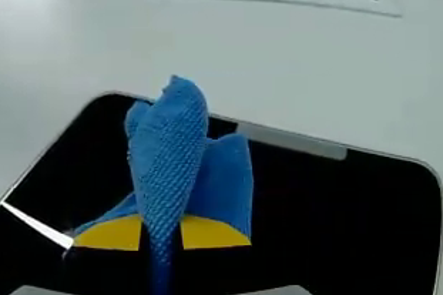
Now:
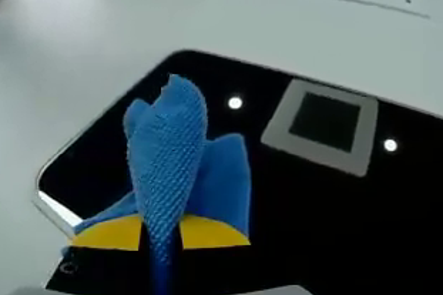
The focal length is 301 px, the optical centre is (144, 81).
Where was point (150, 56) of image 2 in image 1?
[79, 98]
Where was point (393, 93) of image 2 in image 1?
[362, 128]
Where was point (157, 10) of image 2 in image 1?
[92, 36]
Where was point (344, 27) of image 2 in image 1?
[302, 42]
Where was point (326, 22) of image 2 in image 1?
[282, 36]
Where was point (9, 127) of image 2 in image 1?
out of view
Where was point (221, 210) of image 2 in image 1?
on the gripper
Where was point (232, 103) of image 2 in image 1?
hidden
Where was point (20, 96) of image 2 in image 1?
out of view
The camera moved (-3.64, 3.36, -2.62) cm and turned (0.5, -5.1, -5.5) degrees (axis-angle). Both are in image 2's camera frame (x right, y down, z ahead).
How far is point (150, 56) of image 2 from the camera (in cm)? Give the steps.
Match in image 1: (79, 98)
Lens distortion: small
With the camera's turn undone = (79, 98) rotated by (-0.5, 5.1, 5.5) degrees = (105, 95)
Disparity in x = 105 - 150 = -45 px
Pixels from centre = 105 - 144 = -39 px
Depth = (focal length * move right - pixels from centre * move ahead) / disparity = (301 * (-3.64) - (-39) * (-2.62)) / (-45) = (-1095.64 - 102.18) / (-45) = -1197.82 / (-45) = 26.6 cm
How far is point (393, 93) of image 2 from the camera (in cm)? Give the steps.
Match in image 1: (362, 128)
Lens distortion: too large to triangulate
Depth by eye ≈ 15.6 cm
